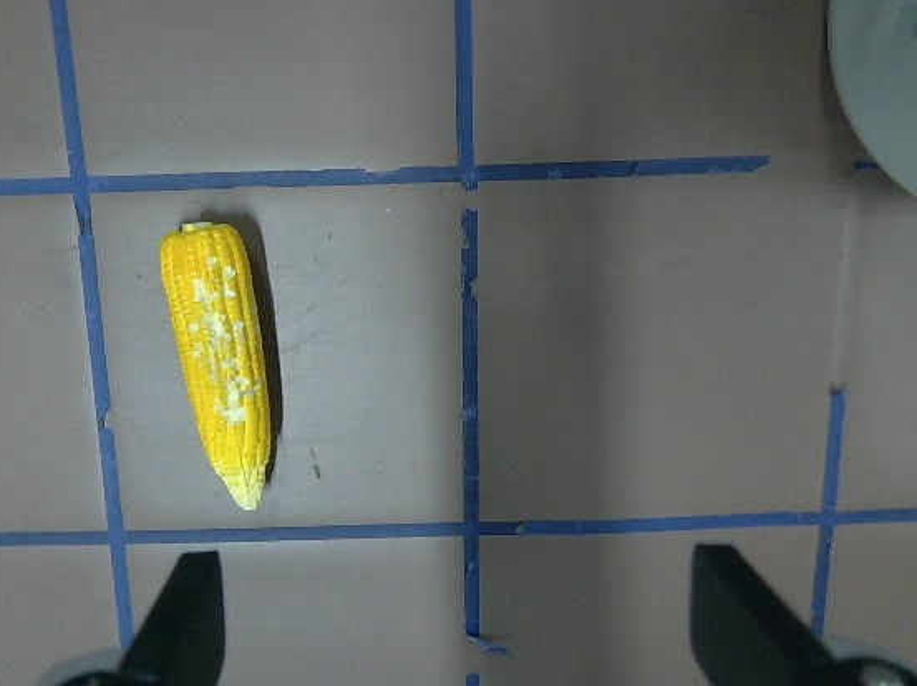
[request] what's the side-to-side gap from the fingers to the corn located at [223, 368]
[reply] Left by 11.3 centimetres.
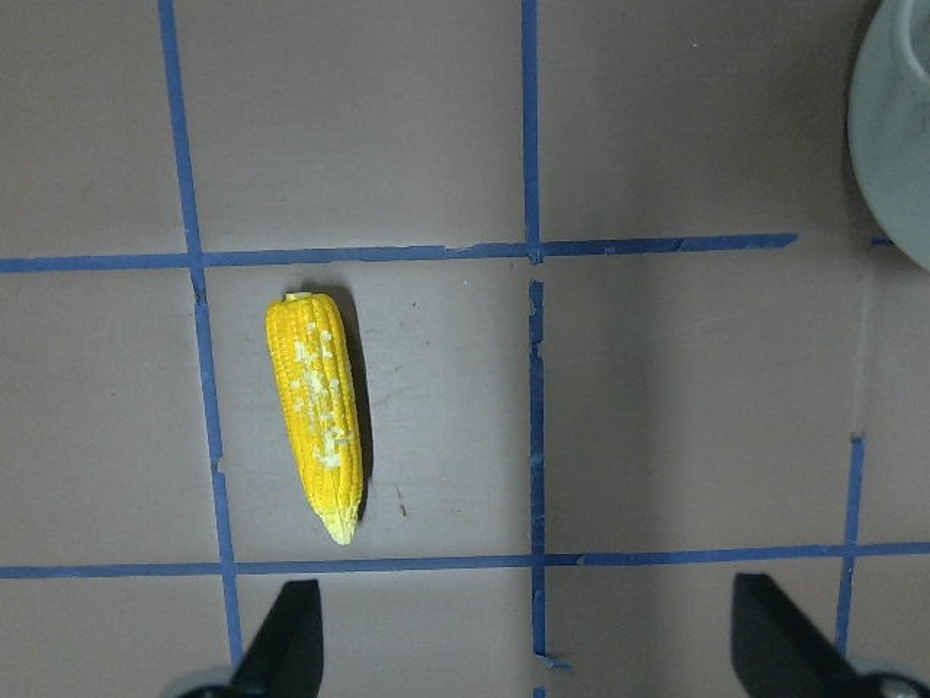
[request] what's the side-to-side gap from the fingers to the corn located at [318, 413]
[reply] Left by 11.5 centimetres.
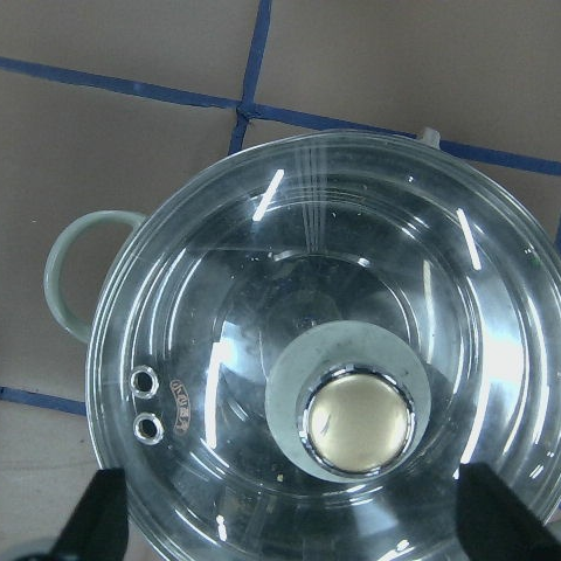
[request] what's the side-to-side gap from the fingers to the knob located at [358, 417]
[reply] Right by 2.9 centimetres.
